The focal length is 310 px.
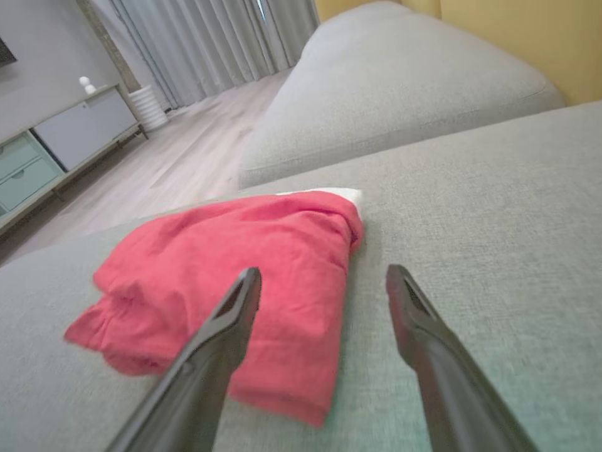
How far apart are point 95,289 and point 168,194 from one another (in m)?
1.397

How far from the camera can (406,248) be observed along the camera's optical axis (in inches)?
7.85

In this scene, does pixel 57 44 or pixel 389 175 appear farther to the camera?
pixel 57 44

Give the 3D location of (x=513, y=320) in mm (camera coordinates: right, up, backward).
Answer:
(103, -45, -139)

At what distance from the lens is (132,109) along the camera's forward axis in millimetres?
2804

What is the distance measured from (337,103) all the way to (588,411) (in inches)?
21.82

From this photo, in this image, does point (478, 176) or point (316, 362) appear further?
point (478, 176)

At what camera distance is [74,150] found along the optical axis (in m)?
2.180

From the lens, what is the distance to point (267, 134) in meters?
0.607

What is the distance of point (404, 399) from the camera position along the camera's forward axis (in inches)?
5.09

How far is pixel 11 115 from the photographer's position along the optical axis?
7.224 ft

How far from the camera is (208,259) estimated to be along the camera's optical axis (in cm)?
17.2

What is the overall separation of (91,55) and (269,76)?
5.252 ft

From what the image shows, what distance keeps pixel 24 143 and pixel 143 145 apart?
0.912 metres

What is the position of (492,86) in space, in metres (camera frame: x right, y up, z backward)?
(0.286, 0.208, -0.456)

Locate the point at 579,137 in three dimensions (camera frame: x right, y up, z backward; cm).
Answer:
(23.2, 7.5, -24.4)

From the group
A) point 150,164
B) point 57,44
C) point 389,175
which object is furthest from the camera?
point 57,44

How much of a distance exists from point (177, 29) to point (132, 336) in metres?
3.933

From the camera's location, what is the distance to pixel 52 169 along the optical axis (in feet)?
6.671

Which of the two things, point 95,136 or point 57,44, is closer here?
point 95,136

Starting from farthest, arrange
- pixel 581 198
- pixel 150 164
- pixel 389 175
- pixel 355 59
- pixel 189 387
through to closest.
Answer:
pixel 150 164 → pixel 355 59 → pixel 389 175 → pixel 581 198 → pixel 189 387

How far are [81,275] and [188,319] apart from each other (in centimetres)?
27.6

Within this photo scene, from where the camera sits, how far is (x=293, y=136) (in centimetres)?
55.5
